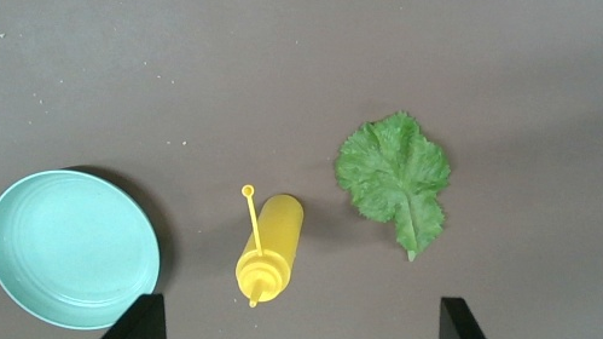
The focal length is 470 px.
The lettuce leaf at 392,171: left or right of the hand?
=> right
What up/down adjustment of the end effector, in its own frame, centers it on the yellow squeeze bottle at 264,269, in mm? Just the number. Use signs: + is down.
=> 76
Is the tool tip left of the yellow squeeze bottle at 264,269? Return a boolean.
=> false
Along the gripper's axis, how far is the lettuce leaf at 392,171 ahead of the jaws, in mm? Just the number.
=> 349
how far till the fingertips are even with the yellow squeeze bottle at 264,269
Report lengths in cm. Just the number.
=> 22.0
